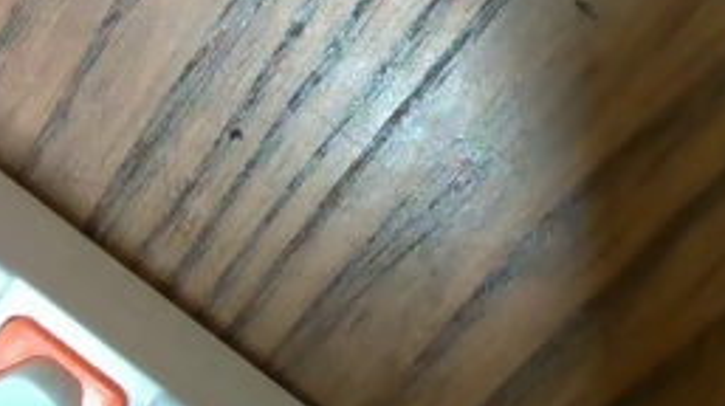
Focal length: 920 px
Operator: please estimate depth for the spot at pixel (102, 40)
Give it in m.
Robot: Roughly 0.111 m.
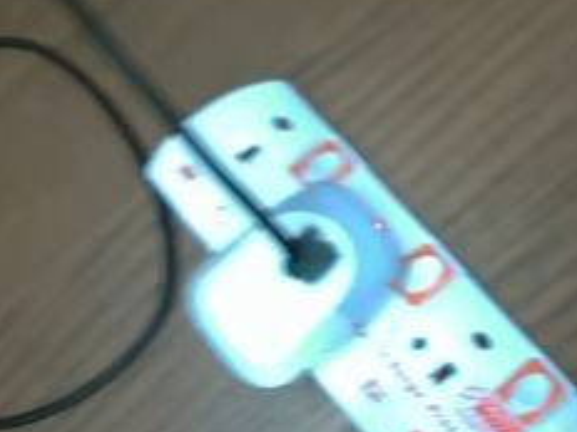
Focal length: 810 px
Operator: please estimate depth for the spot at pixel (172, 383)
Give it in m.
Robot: Roughly 0.328 m.
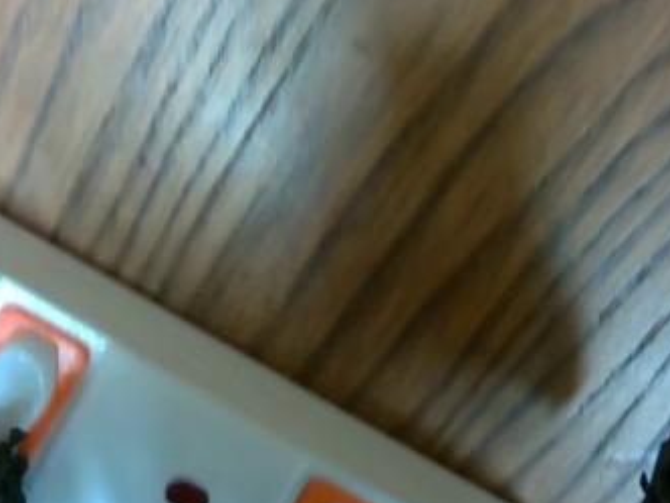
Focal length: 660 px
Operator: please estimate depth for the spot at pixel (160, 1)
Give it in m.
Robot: Roughly 0.104 m.
